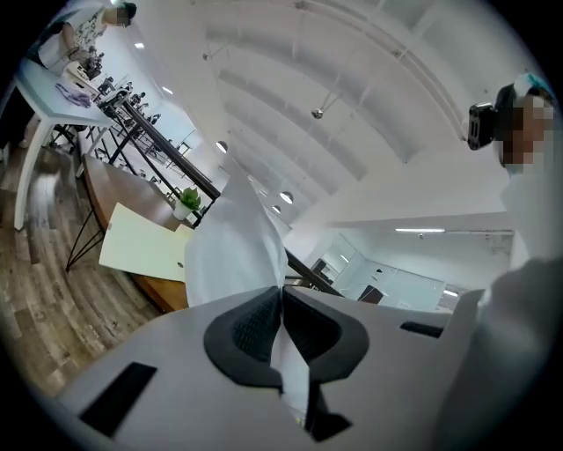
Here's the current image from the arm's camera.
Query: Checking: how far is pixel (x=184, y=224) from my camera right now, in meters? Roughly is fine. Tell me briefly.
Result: Seen from the camera, pixel (x=184, y=224) lies at a depth of 0.7 meters.
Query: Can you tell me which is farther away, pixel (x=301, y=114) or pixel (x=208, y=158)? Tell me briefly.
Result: Ranking pixel (x=301, y=114) and pixel (x=208, y=158) by depth, the farther comes out as pixel (x=208, y=158).
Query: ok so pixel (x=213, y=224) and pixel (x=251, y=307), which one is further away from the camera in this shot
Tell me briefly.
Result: Between pixel (x=213, y=224) and pixel (x=251, y=307), the more distant from the lens is pixel (x=213, y=224).
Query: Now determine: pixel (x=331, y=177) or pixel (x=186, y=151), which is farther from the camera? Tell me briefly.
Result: Between pixel (x=331, y=177) and pixel (x=186, y=151), the one lying at greater depth is pixel (x=186, y=151).
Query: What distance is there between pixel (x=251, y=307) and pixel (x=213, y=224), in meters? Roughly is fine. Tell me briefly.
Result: The 3D distance between pixel (x=251, y=307) and pixel (x=213, y=224) comes to 0.1 meters.
